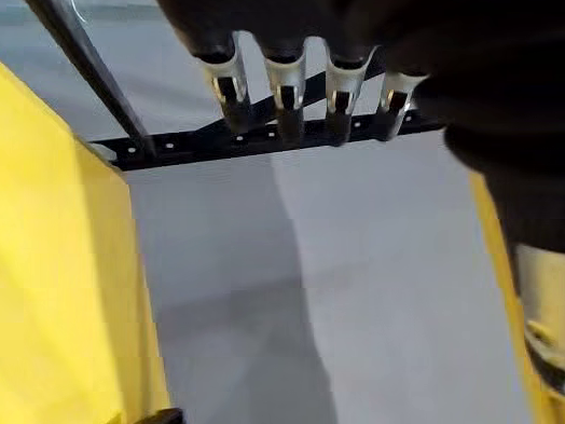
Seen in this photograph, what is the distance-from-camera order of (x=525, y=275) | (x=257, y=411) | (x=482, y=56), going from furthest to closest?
(x=257, y=411) > (x=525, y=275) > (x=482, y=56)

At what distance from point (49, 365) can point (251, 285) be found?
40.8 cm

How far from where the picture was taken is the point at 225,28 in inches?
3.38

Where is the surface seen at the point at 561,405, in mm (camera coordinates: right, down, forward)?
(159, 111, 179)

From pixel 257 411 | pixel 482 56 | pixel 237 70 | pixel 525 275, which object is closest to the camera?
pixel 482 56

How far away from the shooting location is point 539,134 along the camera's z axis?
5.8 cm

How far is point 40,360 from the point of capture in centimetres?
16.4

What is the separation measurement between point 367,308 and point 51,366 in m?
0.505

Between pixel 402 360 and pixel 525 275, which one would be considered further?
pixel 402 360

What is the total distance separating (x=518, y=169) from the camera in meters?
0.062

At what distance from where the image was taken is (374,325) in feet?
1.907

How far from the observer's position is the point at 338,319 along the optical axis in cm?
57.5

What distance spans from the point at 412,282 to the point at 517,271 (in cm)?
57.4

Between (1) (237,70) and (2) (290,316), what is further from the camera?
(2) (290,316)

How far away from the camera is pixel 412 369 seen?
1.865 feet

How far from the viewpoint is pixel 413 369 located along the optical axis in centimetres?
56.9

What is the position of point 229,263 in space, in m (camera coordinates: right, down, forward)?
(-0.088, 0.087, 0.570)

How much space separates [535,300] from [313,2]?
87mm

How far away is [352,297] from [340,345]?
84mm

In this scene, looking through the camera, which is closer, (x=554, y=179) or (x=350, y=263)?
(x=554, y=179)

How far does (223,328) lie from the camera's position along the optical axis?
0.540 m

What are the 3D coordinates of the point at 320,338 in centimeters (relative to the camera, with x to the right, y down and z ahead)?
(6.5, 21.4, 56.2)

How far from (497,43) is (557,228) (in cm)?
3.9
